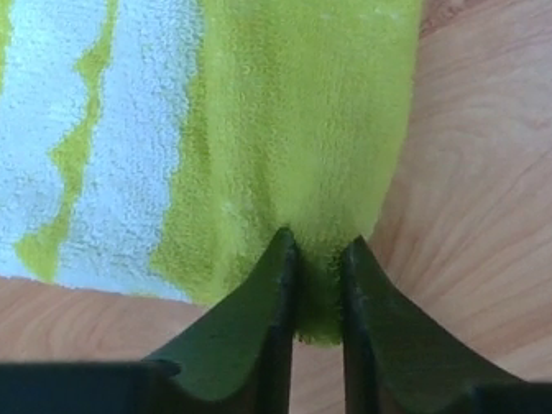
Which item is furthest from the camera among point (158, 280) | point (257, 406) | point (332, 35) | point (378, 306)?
point (158, 280)

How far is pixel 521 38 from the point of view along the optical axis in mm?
134

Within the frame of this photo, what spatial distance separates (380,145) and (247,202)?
0.032 m

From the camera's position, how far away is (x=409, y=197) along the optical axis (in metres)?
0.148

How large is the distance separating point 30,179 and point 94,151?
1.8 centimetres

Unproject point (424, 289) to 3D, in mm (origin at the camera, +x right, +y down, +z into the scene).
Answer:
(35, 20, 152)

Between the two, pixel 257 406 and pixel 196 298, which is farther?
pixel 196 298

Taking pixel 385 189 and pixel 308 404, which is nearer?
pixel 385 189

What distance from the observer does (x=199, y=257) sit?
0.151 m

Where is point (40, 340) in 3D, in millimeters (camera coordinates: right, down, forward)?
(-63, 36, 179)

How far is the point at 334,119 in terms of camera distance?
13.4 cm

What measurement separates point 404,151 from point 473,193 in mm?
18

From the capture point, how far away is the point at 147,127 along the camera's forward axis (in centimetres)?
14.7

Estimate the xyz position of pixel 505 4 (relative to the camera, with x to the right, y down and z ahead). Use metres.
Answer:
(0.050, -0.044, 0.134)

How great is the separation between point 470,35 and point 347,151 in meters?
0.038

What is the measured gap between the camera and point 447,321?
0.498 ft

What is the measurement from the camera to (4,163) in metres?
0.158

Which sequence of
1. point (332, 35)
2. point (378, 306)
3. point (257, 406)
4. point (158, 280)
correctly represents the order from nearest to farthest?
1. point (257, 406)
2. point (378, 306)
3. point (332, 35)
4. point (158, 280)

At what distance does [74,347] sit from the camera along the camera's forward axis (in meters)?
0.177

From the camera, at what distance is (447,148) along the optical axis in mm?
143

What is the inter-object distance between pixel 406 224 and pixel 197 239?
0.048 meters

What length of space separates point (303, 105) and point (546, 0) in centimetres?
5.7
